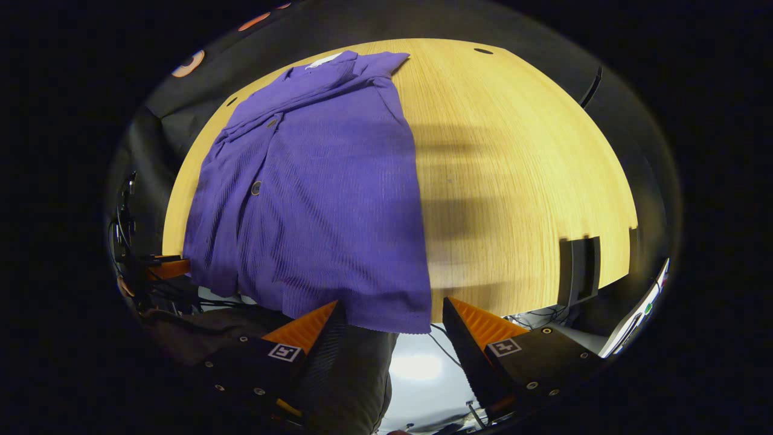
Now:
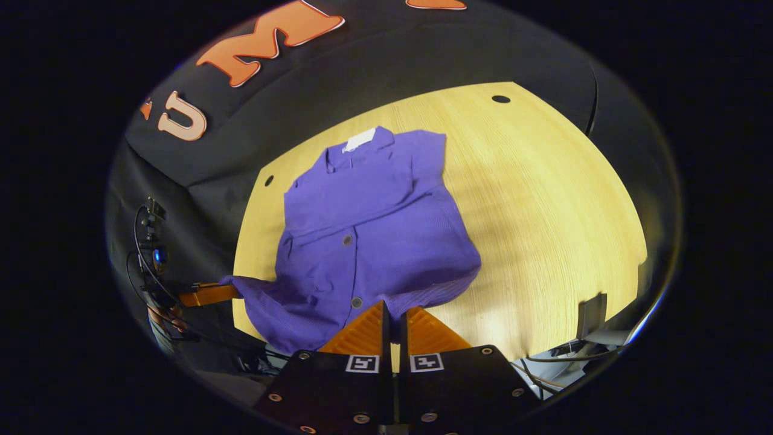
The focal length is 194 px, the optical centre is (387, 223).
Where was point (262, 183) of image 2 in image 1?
[225, 105]
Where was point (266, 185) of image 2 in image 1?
[227, 105]
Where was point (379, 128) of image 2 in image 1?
[347, 51]
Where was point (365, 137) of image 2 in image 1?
[330, 58]
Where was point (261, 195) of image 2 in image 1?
[220, 114]
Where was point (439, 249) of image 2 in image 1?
[361, 124]
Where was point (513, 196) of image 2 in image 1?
[467, 97]
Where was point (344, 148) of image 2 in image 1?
[308, 66]
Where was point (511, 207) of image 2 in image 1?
[462, 103]
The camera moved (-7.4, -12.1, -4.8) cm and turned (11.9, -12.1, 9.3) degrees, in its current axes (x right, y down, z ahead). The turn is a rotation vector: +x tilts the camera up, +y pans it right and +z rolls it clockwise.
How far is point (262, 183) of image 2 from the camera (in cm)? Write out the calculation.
Match in image 1: (225, 105)
Lens distortion: too large to triangulate
Depth ≈ 65.4 cm
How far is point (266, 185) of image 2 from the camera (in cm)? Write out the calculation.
Match in image 1: (227, 105)
Lens distortion: too large to triangulate
Depth ≈ 62.9 cm
